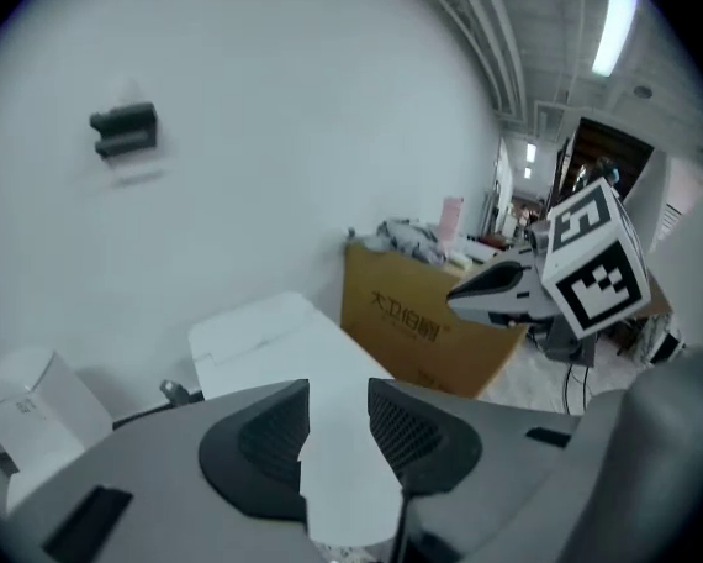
Say the depth of the spot at x=209, y=156. Answer in a sentence.
Answer:
The picture puts the spot at x=209, y=156 at a depth of 41.6 cm.
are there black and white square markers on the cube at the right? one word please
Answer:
yes
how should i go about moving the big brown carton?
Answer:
clear the loose stuff off the top first, then support it from underneath with both hands.
Please determine how far apart the plain white wall seen at x=315, y=126 and the spot at x=360, y=269 are. Answer in a sentence.
Answer:
As the crow flies, the plain white wall seen at x=315, y=126 to the spot at x=360, y=269 is 65.3 cm.
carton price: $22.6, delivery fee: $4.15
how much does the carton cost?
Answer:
the carton costs $22.6.
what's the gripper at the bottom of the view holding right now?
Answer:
nothing, its jaws are open
